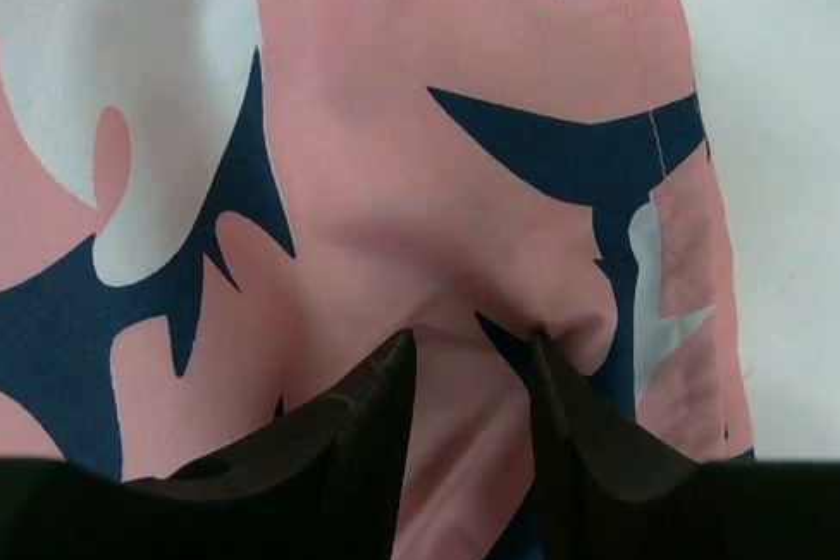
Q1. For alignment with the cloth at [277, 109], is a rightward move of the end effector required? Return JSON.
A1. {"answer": false}

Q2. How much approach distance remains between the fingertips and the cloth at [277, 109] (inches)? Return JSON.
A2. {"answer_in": 1.2}

